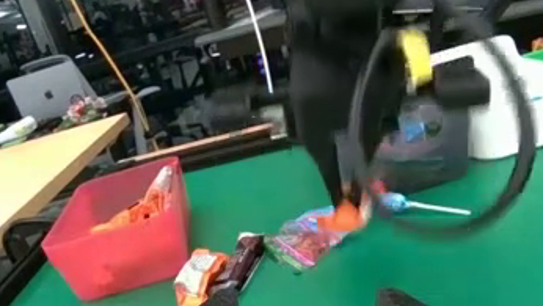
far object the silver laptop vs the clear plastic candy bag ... The silver laptop
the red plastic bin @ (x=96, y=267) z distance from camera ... 462 mm
